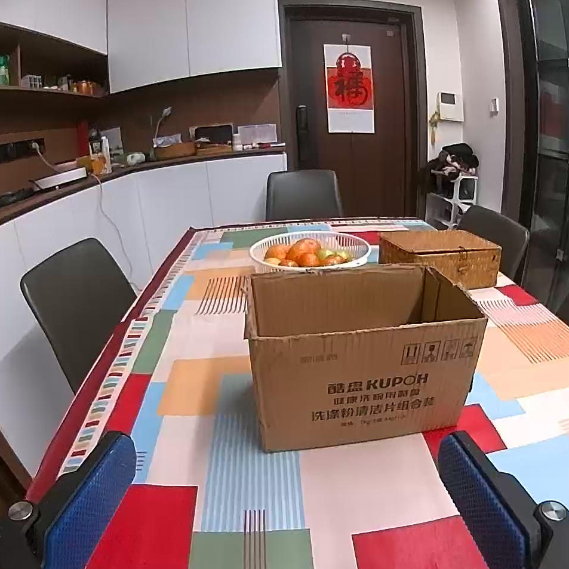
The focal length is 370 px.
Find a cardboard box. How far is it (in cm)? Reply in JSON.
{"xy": [365, 353], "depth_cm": 32.6}
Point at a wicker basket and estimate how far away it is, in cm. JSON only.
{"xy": [461, 256], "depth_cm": 68.8}
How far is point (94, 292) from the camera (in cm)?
92.5
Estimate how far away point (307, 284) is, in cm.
44.4
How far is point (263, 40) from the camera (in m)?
1.573
